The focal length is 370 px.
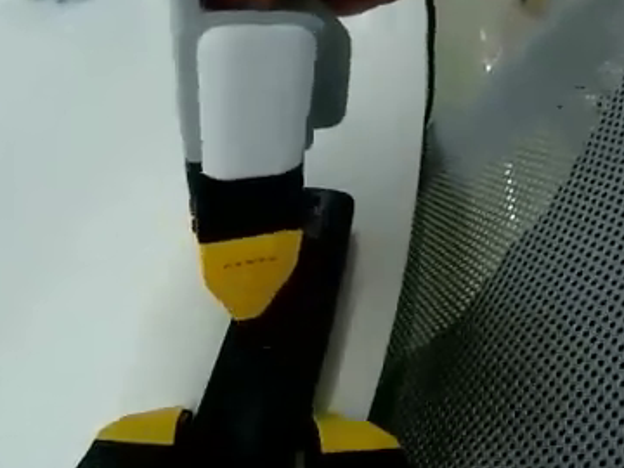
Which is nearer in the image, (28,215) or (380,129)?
(28,215)

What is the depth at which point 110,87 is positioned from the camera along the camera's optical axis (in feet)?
0.752

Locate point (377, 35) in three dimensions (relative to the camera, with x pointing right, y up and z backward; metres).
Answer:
(0.072, 0.195, -0.324)

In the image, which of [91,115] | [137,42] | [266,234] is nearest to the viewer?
[266,234]

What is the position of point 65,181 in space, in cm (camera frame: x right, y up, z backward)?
(-14.0, 3.1, -17.3)

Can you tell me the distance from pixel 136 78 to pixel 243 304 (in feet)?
0.726

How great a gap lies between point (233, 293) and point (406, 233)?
0.107m

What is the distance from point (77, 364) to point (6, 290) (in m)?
0.060

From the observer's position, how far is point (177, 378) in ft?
0.416

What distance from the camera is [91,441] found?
0.343 feet

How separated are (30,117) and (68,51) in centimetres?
11.2

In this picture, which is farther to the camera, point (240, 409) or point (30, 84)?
point (30, 84)

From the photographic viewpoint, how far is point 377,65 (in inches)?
11.13

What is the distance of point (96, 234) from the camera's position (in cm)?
15.7

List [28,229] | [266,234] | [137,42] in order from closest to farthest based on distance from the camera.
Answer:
[266,234]
[28,229]
[137,42]

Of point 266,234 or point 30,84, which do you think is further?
point 30,84

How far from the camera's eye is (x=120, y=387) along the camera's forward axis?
12.0 centimetres

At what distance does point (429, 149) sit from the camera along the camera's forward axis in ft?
0.728

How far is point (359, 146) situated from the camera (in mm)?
216

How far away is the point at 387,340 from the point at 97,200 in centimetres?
15.9

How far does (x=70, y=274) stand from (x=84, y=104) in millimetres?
144

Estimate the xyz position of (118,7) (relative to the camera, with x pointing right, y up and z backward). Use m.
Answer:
(-0.219, 0.274, -0.330)

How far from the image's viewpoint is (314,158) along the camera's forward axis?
204mm
